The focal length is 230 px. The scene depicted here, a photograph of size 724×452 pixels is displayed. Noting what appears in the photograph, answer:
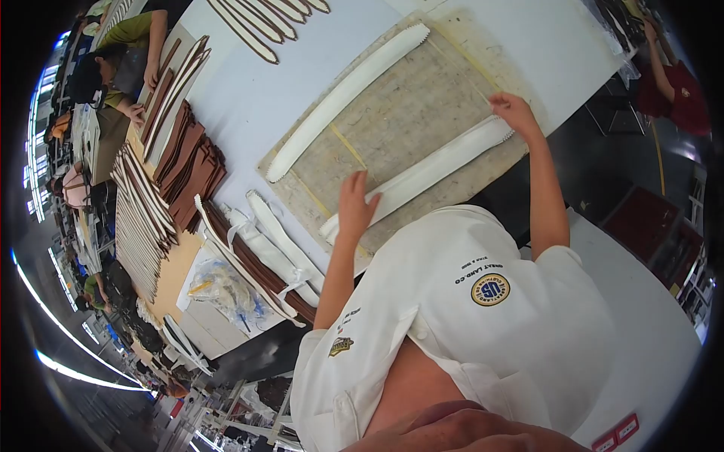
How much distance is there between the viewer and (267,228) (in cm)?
65.1

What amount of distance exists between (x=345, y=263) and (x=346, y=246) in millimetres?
37

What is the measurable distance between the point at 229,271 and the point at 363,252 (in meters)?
0.497

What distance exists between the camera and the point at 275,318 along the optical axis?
834 millimetres

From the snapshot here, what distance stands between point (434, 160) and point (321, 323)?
446 millimetres

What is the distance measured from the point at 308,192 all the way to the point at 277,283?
320 mm

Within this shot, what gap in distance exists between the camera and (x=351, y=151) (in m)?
0.556

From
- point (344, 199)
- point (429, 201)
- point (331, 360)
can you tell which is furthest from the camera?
point (429, 201)

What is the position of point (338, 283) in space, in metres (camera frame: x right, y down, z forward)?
(-0.061, 0.136, 0.473)

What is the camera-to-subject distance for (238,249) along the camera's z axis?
656mm

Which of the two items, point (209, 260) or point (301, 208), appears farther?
point (209, 260)

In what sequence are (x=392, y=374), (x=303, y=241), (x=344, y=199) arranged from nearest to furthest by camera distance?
(x=392, y=374)
(x=344, y=199)
(x=303, y=241)

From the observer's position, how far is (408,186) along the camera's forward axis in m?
0.553

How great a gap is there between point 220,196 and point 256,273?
27.9cm

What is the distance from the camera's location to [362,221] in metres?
0.502

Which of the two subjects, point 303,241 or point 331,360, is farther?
point 303,241

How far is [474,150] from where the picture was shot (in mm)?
499

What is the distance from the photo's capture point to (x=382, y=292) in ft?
0.986

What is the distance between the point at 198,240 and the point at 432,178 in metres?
0.851

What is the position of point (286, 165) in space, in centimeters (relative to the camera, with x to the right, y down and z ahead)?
(-21.9, -14.3, 58.6)

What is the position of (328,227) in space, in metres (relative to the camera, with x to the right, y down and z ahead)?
(-0.106, 0.024, 0.623)

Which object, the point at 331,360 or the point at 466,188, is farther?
the point at 466,188

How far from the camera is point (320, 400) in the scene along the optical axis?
208 mm
